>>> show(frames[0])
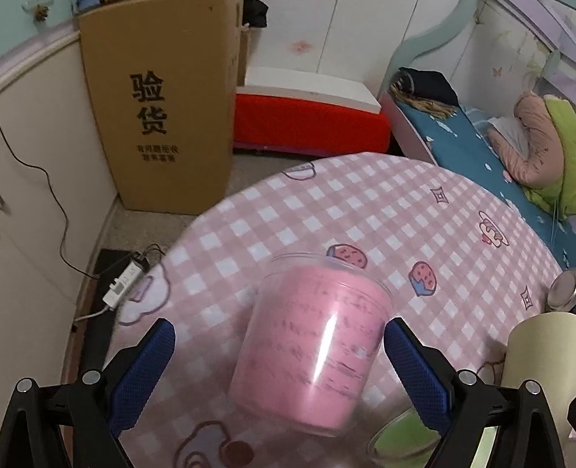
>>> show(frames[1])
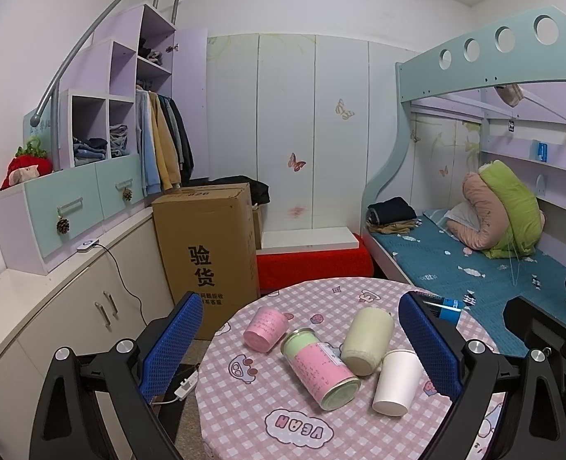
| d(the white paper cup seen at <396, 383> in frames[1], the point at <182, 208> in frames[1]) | 1036 mm |
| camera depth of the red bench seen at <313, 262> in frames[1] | 1558 mm |
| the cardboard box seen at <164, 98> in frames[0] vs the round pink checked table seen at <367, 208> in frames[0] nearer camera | the round pink checked table |
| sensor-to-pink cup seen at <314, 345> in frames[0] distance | 94 mm |
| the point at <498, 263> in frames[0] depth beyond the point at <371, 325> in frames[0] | 113 mm |
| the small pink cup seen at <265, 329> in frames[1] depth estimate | 416 mm |
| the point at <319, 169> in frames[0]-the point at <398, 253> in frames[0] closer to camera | the point at <398, 253> in frames[0] |
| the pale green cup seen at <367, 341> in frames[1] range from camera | 347 mm |
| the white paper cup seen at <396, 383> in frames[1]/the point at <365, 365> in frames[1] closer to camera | the white paper cup seen at <396, 383> in frames[1] |
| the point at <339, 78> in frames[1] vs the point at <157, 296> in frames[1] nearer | the point at <157, 296> in frames[1] |
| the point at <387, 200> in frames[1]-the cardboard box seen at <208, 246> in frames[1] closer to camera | the cardboard box seen at <208, 246> in frames[1] |
